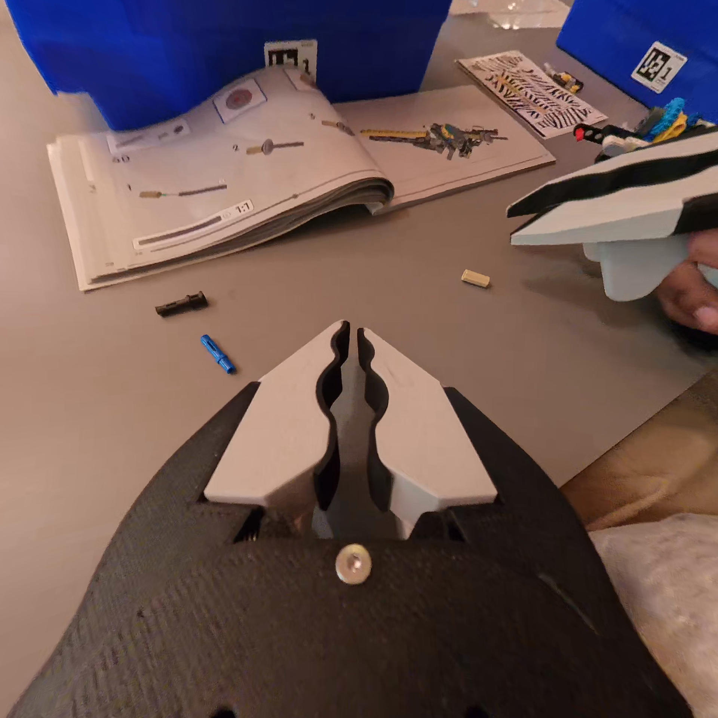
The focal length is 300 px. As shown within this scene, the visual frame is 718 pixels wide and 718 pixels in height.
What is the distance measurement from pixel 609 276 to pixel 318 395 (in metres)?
0.171

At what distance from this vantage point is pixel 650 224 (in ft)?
0.432

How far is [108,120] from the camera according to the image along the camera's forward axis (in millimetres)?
202

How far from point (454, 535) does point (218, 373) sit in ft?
0.427

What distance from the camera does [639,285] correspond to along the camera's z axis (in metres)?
0.161

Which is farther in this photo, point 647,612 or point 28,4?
point 28,4

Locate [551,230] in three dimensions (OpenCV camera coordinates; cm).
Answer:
(9.7, -6.5, 15.2)

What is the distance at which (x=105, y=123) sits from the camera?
21.3cm

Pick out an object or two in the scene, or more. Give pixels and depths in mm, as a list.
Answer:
- white tag [290, 58]: 220 mm
- open booklet [217, 175]: 191 mm
- blue pin [217, 354]: 149 mm

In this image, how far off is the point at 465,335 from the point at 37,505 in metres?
0.213

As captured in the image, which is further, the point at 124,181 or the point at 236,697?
the point at 124,181

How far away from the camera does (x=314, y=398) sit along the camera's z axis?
9.0 centimetres

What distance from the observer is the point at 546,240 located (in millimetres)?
157

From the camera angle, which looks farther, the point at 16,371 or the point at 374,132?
the point at 374,132

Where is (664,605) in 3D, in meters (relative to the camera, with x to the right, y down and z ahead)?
(0.108, 0.087, 0.107)

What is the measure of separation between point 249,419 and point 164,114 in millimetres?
253

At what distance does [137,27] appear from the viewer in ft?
0.562

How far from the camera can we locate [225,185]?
0.615ft
